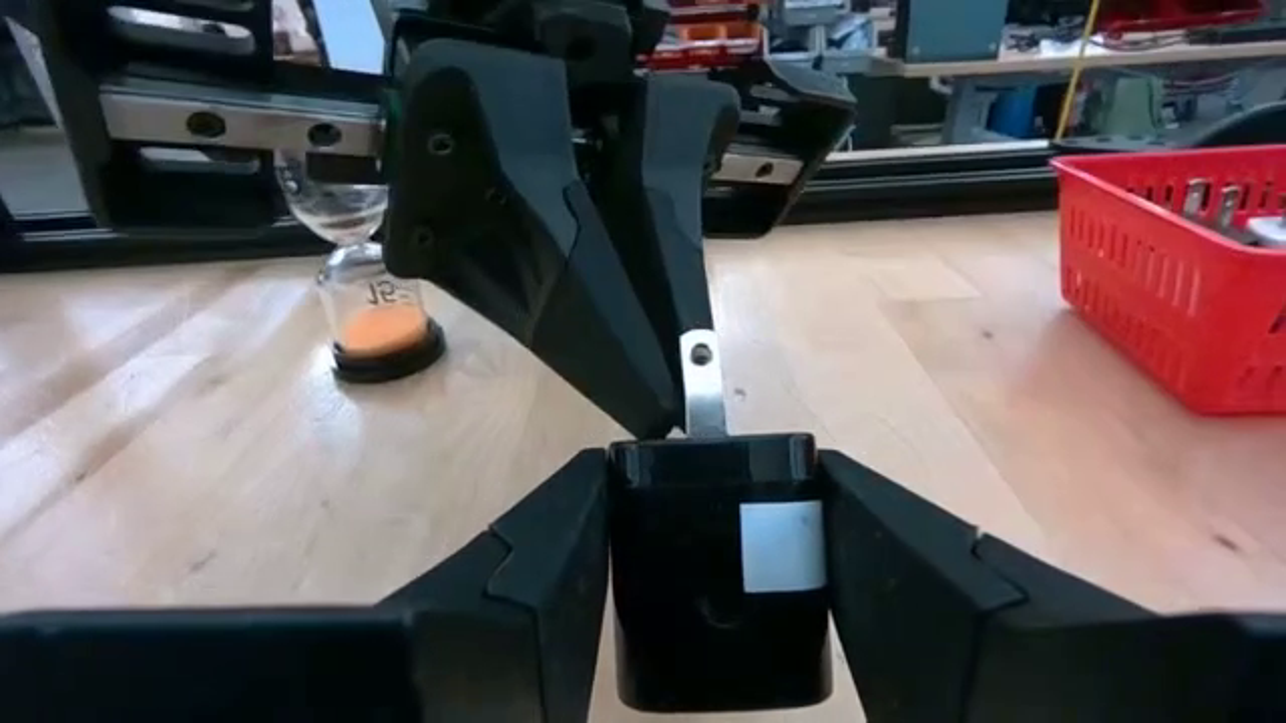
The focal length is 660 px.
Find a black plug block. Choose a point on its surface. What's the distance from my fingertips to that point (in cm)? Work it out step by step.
Where the fingertips would meet: at (710, 477), depth ≈ 10.9 cm
Black plug block: at (714, 581), depth ≈ 9.0 cm
Forward = object depth - fingertip depth = 9.0 - 10.9 = -1.9 cm
Right of the fingertips ≈ -0.1 cm
Down from the fingertips ≈ 1.1 cm
Total distance = √(forward² + right² + down²) = √((-1.9)² + (-0.1)² + 1.1²) = 2.2 cm
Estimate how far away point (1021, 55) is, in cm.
165.0
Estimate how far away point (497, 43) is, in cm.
15.0
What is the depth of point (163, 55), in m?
0.121
